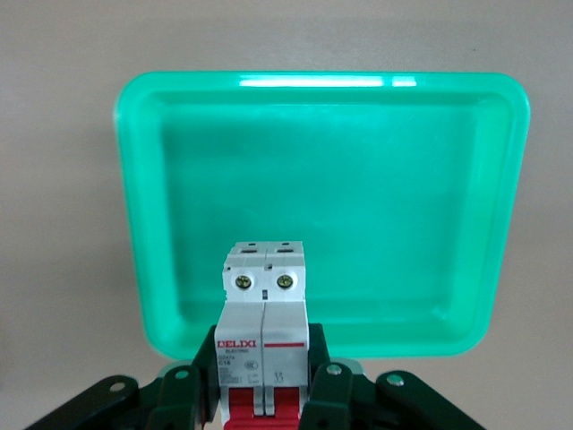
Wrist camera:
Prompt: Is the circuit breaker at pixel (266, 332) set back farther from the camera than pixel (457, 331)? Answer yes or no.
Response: No.

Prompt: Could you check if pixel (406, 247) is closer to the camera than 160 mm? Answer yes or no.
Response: No.

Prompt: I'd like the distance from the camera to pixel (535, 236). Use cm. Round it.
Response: 34 cm.

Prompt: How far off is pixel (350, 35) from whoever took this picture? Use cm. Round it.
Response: 28 cm.

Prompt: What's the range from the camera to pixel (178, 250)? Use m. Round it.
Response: 0.33 m.

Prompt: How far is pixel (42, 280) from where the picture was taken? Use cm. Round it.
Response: 34 cm.

